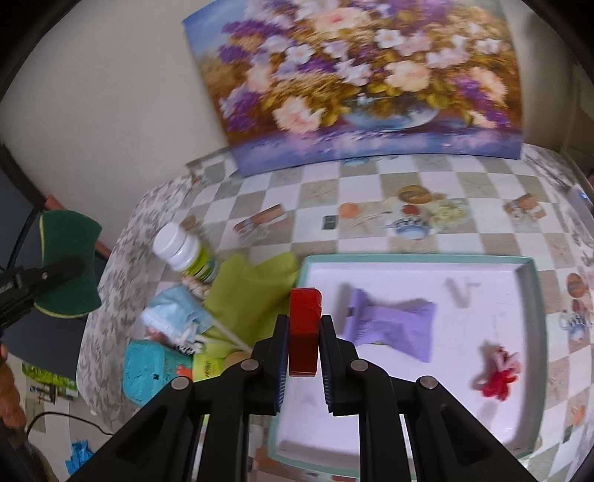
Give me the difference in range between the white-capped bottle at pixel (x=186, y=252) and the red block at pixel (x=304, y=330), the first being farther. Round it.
0.17 m

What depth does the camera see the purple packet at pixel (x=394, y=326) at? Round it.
0.19 m

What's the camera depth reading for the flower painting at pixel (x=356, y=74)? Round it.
0.26 m

